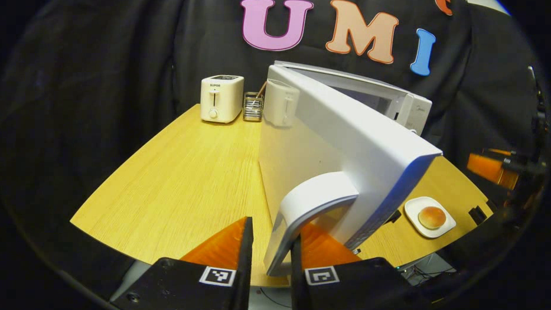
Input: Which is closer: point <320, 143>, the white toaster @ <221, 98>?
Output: Closer: point <320, 143>
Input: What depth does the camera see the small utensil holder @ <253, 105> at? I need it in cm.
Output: Around 68.4 centimetres.
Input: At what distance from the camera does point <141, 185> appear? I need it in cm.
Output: 30.1 centimetres, roughly.
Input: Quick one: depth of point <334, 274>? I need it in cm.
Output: Roughly 7.3 centimetres.
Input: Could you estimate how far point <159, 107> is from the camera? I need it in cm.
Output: About 69.7 centimetres from the camera.
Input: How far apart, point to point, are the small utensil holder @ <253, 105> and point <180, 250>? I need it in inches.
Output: Approximately 23.7 inches.
